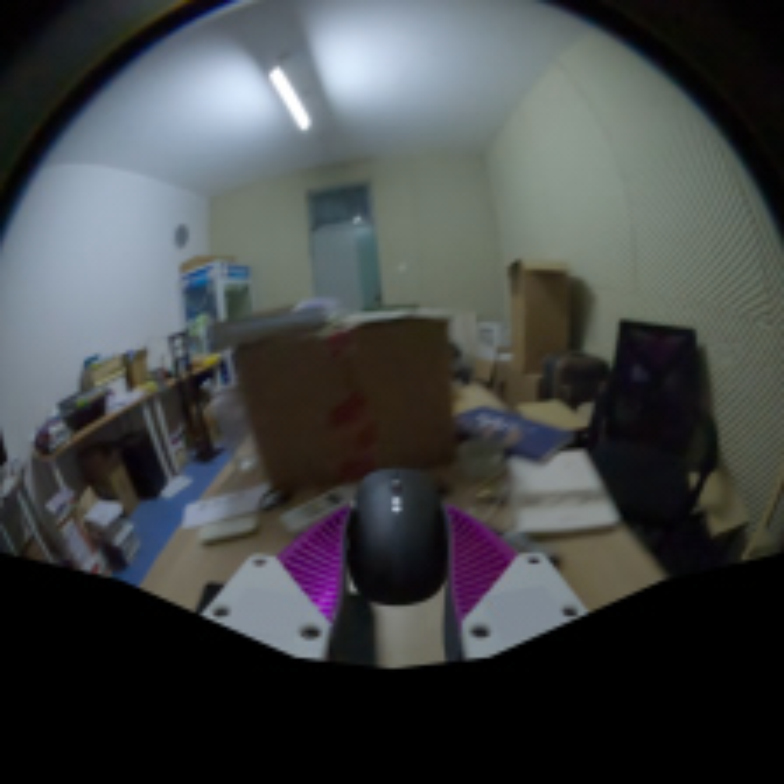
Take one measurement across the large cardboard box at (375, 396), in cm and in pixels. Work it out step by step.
Actual span ≈ 38.9 cm
Endpoints: (248, 418), (448, 384)
Span in the image = √((448 - 248)² + (418 - 384)²) = 203 px
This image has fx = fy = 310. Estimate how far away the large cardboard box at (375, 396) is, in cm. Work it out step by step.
Distance from the camera = focal length × actual span / span in the image = 310 × 38.9 / 203 = 59.4 cm
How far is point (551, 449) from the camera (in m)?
0.571
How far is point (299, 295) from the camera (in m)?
3.645
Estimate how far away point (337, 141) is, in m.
2.588
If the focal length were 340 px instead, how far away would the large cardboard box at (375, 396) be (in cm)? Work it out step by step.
Distance from the camera = focal length × actual span / span in the image = 340 × 38.9 / 203 = 65.2 cm
